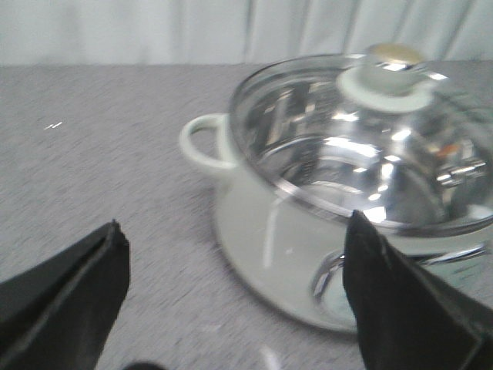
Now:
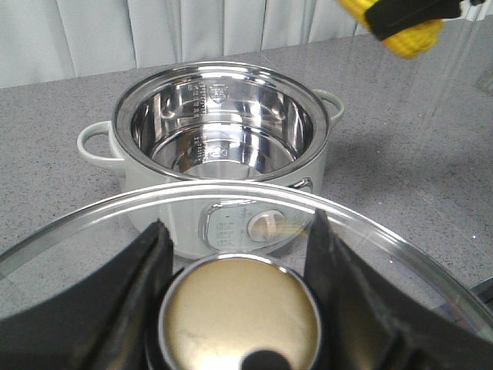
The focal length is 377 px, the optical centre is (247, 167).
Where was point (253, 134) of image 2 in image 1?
[386, 163]
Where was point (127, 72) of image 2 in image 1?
[236, 66]
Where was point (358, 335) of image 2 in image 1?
on the gripper
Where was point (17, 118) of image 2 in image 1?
[117, 97]
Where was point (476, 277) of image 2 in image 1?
out of view
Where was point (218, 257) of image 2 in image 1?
moved
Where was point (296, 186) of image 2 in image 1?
[476, 257]
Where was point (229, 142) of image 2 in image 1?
[351, 166]
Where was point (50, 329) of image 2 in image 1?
on the gripper
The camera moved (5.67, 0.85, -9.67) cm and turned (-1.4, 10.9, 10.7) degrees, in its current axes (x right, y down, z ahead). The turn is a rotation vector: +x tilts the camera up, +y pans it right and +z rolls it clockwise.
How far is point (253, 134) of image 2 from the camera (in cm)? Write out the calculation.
Match in image 1: (386, 163)
Lens distortion: small
Corrected for the turn = (386, 163) rotated by (1.4, -10.9, -10.7) degrees = (306, 136)
Shift in x = 306 - 253 = 53 px
Pixels from centre = 306 - 247 = 59 px
Depth = (focal length * move right - pixels from centre * move ahead) / shift = (377 * 5.67 - 59 * (-9.67)) / 53 = (2137.59 - (-570.53)) / 53 = 2708.12 / 53 = 51.1 cm
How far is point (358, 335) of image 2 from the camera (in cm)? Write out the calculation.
Match in image 1: it moves with the camera, so can't triangulate
Depth ~ 8.3 cm
